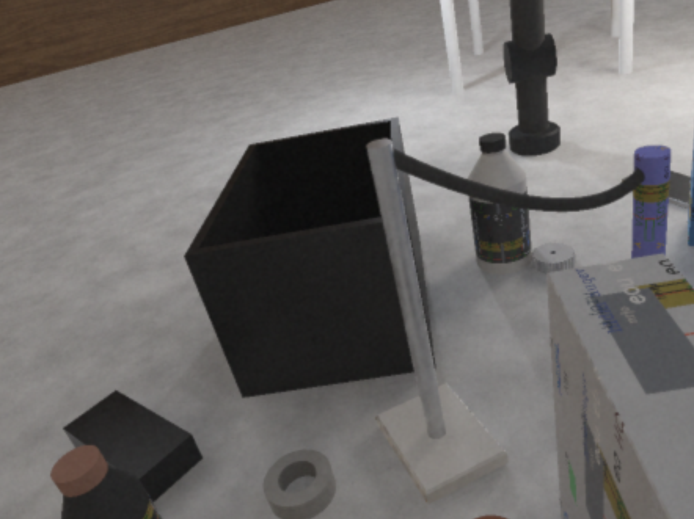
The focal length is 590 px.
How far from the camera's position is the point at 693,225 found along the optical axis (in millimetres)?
651

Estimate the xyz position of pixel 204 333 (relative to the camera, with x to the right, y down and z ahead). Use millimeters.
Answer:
(-173, 90, 738)

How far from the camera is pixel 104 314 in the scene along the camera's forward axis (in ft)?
2.745

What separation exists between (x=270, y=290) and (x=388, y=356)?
13.3 centimetres

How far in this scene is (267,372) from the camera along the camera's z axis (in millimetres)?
597

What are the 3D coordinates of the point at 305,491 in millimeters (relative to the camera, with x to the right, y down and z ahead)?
(-32, 183, 469)

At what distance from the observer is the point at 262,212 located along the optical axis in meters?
0.765

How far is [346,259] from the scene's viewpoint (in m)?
0.528

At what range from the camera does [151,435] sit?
551 millimetres

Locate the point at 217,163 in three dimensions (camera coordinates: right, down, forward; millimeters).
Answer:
(-282, -210, 1325)

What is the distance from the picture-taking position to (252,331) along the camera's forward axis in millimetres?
572

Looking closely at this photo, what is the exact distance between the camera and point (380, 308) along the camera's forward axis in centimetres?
55.2

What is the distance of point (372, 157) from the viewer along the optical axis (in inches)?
14.61
